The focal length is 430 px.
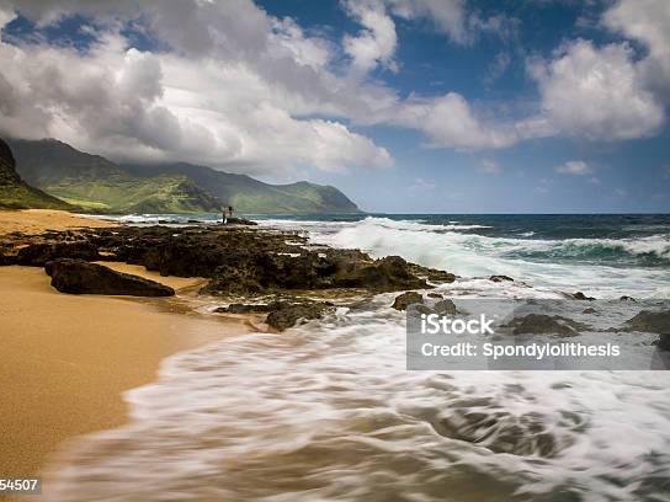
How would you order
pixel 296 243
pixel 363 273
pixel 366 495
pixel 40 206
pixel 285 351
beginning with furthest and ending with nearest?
pixel 40 206
pixel 296 243
pixel 363 273
pixel 285 351
pixel 366 495

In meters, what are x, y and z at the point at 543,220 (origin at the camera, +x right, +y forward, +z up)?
(37.41, 77.05, 5.37)

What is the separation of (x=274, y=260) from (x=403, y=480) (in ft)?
27.3

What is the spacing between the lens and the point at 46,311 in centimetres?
576

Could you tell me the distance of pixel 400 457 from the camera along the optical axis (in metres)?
2.68

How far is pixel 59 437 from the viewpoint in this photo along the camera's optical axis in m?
2.60

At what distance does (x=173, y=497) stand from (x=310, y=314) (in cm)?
441

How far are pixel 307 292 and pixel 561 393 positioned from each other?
6408mm

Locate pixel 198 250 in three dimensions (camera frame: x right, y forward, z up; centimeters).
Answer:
(-355, 1131, 1)

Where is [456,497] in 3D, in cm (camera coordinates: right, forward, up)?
(65, 230, -132)

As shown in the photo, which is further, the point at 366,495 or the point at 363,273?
the point at 363,273

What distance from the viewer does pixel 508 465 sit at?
2635 millimetres

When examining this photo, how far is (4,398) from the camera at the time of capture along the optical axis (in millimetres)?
2997

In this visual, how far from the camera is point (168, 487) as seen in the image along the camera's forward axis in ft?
7.36

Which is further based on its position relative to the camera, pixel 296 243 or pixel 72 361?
pixel 296 243

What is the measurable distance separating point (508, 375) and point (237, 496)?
310cm

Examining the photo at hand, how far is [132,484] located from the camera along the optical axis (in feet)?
7.42

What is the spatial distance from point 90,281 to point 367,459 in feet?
22.0

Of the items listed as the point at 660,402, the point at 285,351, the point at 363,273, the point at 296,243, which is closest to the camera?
the point at 660,402

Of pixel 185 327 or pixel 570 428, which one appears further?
pixel 185 327

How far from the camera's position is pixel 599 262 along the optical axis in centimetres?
1793

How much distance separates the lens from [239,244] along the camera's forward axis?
57.4 feet

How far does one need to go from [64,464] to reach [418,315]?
17.7ft
